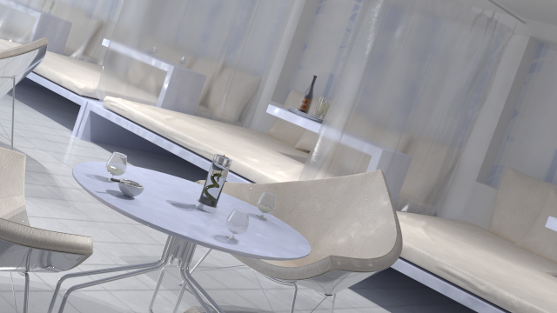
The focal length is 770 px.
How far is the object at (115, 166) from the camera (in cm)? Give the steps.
Edge pixels: (115, 151), (115, 181)
Real span ≈ 9.8 cm
Span in the image = 181 - 151 = 30 px
Distance from the camera = focal length × real span / span in the image = 770 × 9.8 / 30 = 251.5 cm
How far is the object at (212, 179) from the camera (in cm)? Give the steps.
Edge pixels: (223, 154), (205, 211)
Real span ≈ 19.6 cm
Span in the image = √((223 - 205)² + (211 - 154)²) = 60 px
Distance from the camera = focal length × real span / span in the image = 770 × 19.6 / 60 = 251.5 cm
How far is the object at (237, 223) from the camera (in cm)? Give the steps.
Edge pixels: (234, 208), (234, 238)
Real span ≈ 8.9 cm
Span in the image = 238 - 208 = 30 px
Distance from the camera = focal length × real span / span in the image = 770 × 8.9 / 30 = 228.4 cm
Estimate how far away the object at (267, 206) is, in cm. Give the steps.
Edge pixels: (265, 191), (265, 219)
Real span ≈ 9.9 cm
Span in the image = 219 - 191 = 28 px
Distance from the camera = focal length × real span / span in the image = 770 × 9.9 / 28 = 272.2 cm
